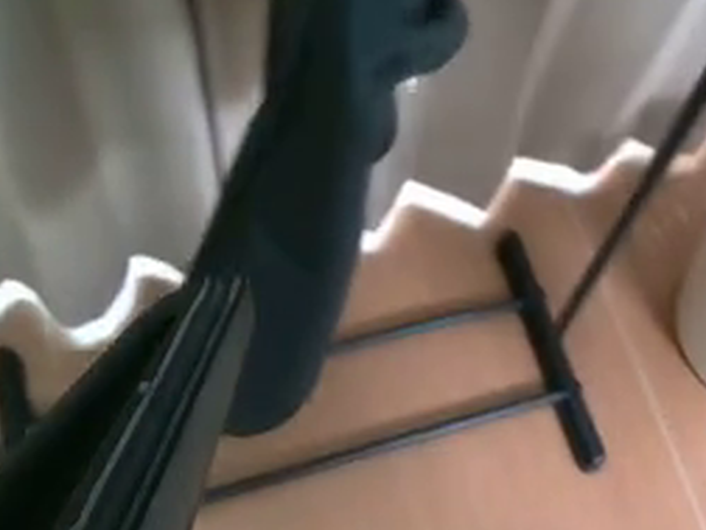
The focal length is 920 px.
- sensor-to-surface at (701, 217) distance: 1.56m
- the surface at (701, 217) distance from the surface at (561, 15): 0.59m
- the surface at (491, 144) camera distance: 1.35m
